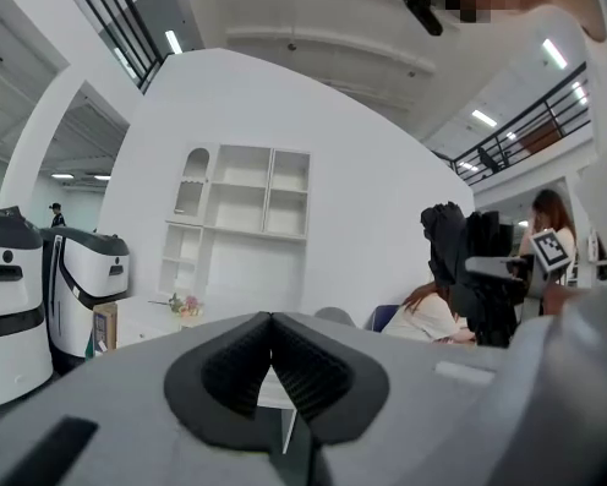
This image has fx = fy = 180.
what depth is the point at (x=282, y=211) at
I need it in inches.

57in.

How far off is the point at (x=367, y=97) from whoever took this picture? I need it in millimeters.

3628mm.

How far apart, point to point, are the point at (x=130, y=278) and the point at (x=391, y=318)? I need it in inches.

89in.

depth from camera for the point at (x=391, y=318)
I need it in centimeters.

149cm.

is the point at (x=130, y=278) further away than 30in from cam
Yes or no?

Yes.

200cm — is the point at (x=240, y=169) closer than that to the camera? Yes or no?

Yes.

